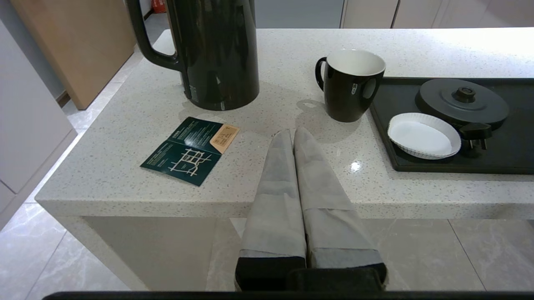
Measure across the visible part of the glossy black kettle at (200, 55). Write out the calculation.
Actual span ≈ 18.1 cm
Opposite edges: (144, 55), (256, 55)
Span in the image = 256 − 144 = 112 px
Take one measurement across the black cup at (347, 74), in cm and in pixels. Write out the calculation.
Actual span ≈ 11.9 cm
Opposite edges: (331, 116), (357, 50)
Span in the image = √((357 − 331)² + (116 − 50)²) = 71 px
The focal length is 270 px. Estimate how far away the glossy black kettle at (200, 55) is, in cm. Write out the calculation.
Depth = focal length × actual span ÷ span in the image = 270 × 18.1 ÷ 112 = 43.6 cm
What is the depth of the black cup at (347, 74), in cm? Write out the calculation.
Depth = focal length × actual span ÷ span in the image = 270 × 11.9 ÷ 71 = 45.3 cm
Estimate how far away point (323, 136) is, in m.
0.440
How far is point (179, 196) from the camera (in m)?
0.354
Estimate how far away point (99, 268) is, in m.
1.105
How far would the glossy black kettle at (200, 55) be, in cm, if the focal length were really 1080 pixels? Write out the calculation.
Depth = focal length × actual span ÷ span in the image = 1080 × 18.1 ÷ 112 = 174.5 cm
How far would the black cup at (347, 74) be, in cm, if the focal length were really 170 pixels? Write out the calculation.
Depth = focal length × actual span ÷ span in the image = 170 × 11.9 ÷ 71 = 28.5 cm
